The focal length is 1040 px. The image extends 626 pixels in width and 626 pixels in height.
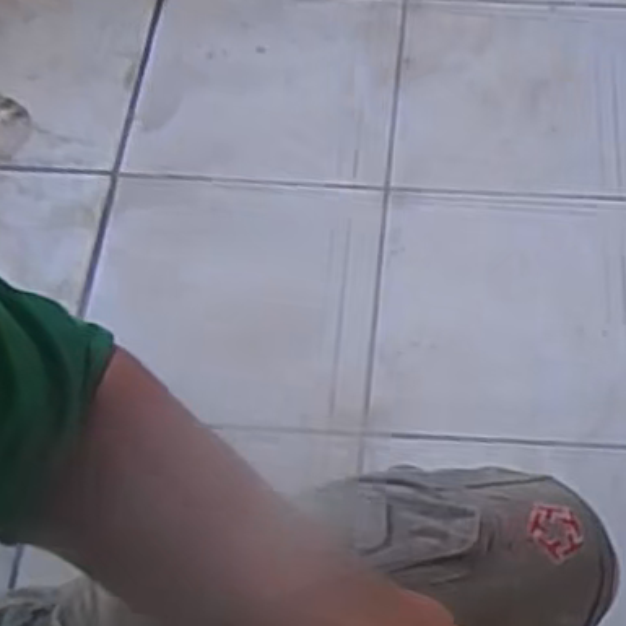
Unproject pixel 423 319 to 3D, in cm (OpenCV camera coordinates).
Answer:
(11.6, 0.7, 109.1)

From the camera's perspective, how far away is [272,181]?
1.200 meters

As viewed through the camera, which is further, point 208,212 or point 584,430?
point 208,212

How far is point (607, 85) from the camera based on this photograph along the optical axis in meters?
1.224

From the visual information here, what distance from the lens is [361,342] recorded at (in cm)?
107.7

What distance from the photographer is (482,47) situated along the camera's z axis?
1281 mm

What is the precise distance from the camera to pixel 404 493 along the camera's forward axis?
653 millimetres

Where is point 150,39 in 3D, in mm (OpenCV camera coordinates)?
(-196, -335, 1341)

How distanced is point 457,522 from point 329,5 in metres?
0.896

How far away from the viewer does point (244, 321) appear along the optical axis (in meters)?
1.107

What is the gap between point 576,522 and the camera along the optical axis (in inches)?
25.26

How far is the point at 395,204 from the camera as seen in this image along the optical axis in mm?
1167

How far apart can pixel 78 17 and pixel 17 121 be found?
0.176 meters

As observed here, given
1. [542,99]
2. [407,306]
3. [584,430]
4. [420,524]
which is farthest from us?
[542,99]

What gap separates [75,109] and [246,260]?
1.007ft

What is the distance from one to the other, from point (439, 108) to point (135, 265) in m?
0.395

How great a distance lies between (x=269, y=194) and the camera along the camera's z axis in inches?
46.92

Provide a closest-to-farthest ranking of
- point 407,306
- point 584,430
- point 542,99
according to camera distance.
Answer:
point 584,430
point 407,306
point 542,99

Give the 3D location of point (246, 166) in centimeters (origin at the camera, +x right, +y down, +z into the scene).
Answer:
(-7.3, -16.5, 121.4)

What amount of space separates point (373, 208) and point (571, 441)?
352mm

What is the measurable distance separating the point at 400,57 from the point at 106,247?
427 mm

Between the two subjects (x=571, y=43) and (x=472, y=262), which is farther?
(x=571, y=43)
